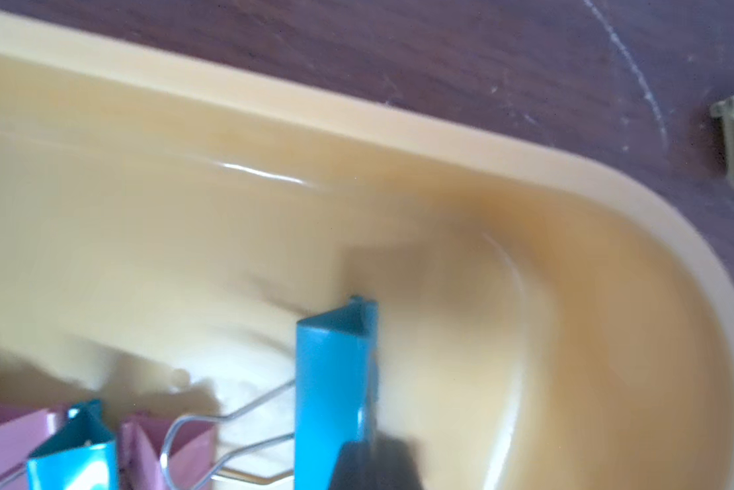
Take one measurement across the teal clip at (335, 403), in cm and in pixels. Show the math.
Actual size ≈ 2.2 cm
Endpoints: (295, 402), (375, 404)
Apparent size = √((375 − 295)² + (404 − 402)²) = 80 px
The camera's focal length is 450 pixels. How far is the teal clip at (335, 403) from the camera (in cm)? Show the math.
Depth = focal length × actual size ÷ apparent size = 450 × 2.2 ÷ 80 = 12.4 cm
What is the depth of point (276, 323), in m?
0.144
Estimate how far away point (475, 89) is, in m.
0.143
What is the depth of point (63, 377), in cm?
14.1
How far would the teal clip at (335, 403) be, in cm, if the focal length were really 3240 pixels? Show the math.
Depth = focal length × actual size ÷ apparent size = 3240 × 2.2 ÷ 80 = 89.1 cm
